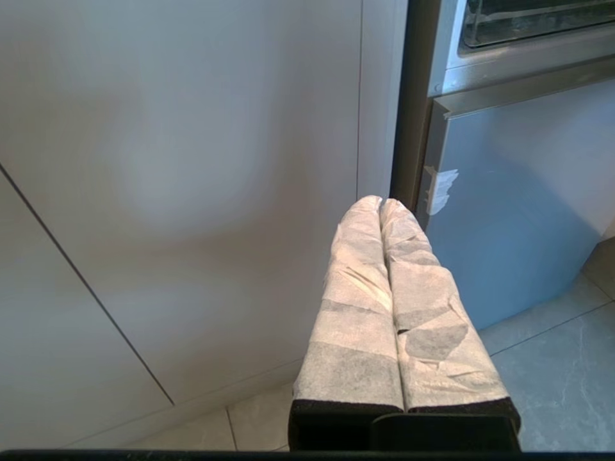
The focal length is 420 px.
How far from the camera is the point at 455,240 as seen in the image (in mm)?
797

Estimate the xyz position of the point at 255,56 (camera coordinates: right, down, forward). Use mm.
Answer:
(-61, -207, 508)

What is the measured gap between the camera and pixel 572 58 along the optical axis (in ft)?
2.226

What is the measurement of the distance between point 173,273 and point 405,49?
1.622 ft

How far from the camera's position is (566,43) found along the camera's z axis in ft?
2.163

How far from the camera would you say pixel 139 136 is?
1.691ft

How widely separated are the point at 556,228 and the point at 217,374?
2.771 feet

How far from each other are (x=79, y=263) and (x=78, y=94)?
0.799ft

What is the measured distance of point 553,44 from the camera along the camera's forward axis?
650mm

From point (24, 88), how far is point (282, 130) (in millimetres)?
286

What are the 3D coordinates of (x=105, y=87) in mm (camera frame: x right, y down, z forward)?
(-215, -153, 466)

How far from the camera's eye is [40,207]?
524mm

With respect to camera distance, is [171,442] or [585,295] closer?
[171,442]

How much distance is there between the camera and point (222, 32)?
477mm

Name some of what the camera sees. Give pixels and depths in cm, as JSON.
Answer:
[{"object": "floor", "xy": [605, 378], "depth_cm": 109.1}]

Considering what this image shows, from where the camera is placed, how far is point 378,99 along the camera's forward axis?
614 millimetres

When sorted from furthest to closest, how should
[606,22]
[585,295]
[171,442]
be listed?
[585,295]
[171,442]
[606,22]

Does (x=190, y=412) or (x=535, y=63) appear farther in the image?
(x=190, y=412)
